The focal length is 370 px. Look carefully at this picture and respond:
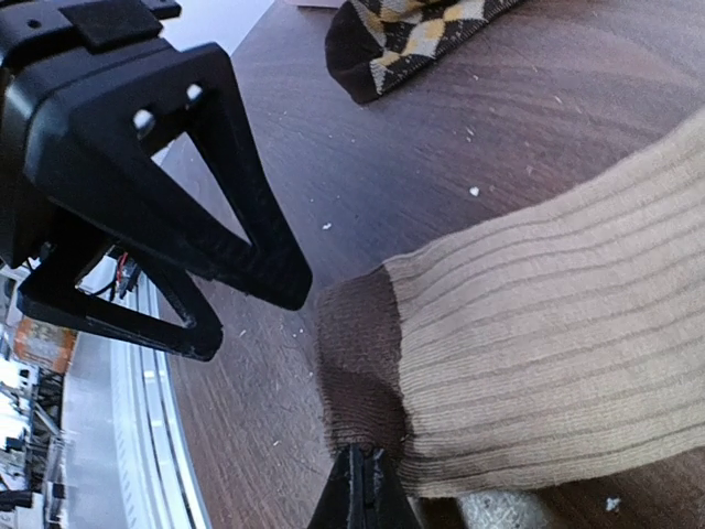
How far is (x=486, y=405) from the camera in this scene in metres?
0.088

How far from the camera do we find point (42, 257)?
94 millimetres

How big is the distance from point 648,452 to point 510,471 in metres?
0.035

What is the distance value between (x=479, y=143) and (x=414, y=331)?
2.79 inches

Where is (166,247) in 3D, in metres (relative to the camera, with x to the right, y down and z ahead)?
(-0.042, -0.003, 0.075)

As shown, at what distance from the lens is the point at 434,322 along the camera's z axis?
10.9 cm

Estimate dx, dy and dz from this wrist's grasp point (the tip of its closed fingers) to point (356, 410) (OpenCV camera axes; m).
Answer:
(-0.002, -0.012, 0.010)

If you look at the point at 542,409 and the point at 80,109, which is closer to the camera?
the point at 80,109

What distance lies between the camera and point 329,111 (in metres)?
0.210

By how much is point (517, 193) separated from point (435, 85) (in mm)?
76

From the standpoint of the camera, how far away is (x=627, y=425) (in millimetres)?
64

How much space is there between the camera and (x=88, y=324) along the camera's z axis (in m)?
0.100

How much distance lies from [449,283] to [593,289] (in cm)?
4.4

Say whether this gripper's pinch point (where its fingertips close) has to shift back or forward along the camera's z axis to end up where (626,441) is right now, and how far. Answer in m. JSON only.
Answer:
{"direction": "back", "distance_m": 0.029}

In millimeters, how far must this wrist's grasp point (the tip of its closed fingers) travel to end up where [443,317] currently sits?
48

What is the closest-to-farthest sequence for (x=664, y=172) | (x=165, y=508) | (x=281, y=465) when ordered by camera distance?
(x=664, y=172) → (x=281, y=465) → (x=165, y=508)

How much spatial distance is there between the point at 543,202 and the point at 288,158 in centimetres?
16.3

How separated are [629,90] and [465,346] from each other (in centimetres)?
9.9

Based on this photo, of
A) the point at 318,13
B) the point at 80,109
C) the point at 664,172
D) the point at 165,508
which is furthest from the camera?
the point at 318,13

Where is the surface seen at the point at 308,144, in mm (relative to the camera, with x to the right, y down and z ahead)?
(-29, -69, 211)

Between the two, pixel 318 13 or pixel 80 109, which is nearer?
pixel 80 109

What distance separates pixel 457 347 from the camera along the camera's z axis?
100mm

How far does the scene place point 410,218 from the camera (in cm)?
13.7

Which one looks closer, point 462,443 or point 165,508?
point 462,443

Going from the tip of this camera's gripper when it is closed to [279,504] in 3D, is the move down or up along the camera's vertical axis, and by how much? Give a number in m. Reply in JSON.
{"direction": "down", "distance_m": 0.043}

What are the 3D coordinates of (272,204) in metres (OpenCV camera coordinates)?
(-0.024, -0.016, 0.102)

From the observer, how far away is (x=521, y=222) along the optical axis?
10.3 cm
